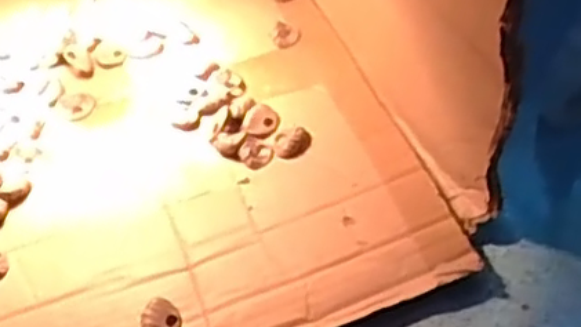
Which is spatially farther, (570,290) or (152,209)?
(152,209)

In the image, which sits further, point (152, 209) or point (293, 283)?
point (152, 209)

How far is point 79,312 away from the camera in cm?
43.6

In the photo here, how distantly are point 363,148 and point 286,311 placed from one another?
11.1 cm

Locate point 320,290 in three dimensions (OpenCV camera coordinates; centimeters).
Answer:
(1.6, 6.5, 43.0)

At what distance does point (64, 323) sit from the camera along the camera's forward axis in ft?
1.417

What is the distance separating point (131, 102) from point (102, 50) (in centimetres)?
6.6

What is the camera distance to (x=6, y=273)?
0.453 m

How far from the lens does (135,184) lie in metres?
0.493

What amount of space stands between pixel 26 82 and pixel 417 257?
0.281 meters

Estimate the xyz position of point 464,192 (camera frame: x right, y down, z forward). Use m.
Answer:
(0.095, 0.016, 0.450)

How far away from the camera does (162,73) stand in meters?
0.543

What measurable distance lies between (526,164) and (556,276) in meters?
0.083

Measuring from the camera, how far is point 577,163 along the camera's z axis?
470mm

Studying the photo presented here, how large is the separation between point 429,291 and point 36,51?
312mm

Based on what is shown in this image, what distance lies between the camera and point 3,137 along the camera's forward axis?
1.702 feet

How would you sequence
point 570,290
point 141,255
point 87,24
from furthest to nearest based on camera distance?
point 87,24
point 141,255
point 570,290

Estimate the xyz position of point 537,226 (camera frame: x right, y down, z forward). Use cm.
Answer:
(13.5, 3.5, 44.9)

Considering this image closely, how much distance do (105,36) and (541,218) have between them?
1.036 ft

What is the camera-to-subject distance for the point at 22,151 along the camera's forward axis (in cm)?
50.9

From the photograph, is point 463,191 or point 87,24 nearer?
point 463,191

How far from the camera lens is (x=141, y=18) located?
0.575 m

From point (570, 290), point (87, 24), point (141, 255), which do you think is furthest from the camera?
point (87, 24)
